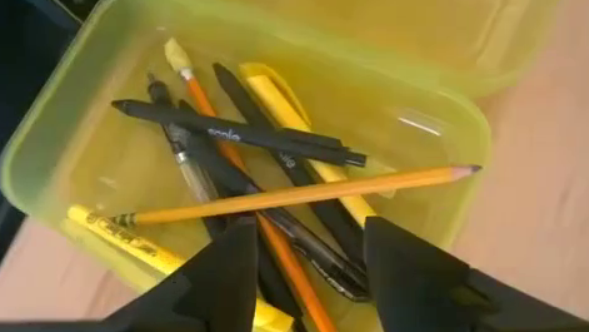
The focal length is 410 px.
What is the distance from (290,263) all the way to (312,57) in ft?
0.338

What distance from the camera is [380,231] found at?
0.096 meters

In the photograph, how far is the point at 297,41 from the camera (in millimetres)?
203

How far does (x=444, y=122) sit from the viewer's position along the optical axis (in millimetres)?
199

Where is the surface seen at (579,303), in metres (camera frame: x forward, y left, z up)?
(0.178, -0.122, -0.059)

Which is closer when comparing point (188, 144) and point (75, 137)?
point (188, 144)

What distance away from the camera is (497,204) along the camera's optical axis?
195 mm

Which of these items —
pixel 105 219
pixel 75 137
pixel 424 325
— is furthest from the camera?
pixel 75 137

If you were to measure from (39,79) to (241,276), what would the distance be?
0.272 metres

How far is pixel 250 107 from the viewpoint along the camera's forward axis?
219mm

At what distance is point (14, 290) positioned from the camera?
228 mm

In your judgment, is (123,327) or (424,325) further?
(424,325)

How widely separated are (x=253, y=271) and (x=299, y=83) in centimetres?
15.0

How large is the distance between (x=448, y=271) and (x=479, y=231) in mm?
133

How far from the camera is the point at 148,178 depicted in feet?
0.747

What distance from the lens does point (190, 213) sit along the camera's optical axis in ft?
0.661

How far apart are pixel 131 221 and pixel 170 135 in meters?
0.051

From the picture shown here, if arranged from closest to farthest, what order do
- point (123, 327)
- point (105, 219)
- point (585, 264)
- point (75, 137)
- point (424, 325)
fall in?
point (123, 327), point (424, 325), point (585, 264), point (105, 219), point (75, 137)

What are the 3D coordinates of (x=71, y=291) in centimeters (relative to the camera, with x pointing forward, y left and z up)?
(22.1, 12.5, -7.0)

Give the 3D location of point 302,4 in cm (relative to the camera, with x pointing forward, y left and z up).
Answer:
(24.6, -0.4, 9.7)

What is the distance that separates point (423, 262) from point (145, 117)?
183 millimetres

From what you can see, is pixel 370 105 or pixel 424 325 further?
pixel 370 105

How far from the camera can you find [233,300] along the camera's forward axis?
0.072m
